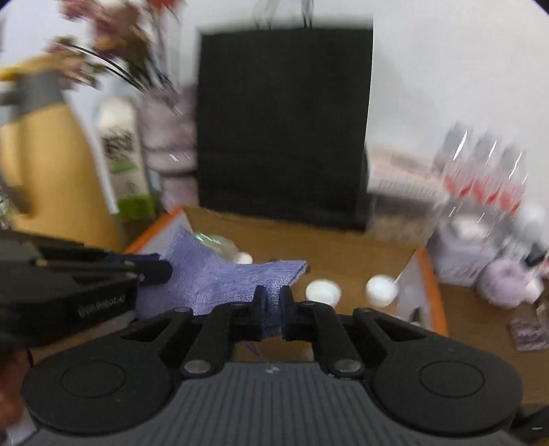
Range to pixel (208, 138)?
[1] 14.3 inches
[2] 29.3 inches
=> [1] 14.3 inches
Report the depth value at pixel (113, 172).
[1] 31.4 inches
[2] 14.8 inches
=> [2] 14.8 inches
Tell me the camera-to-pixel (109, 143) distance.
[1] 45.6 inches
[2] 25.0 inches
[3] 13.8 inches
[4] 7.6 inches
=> [3] 13.8 inches
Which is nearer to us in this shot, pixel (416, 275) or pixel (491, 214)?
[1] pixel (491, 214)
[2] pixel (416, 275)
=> [2] pixel (416, 275)
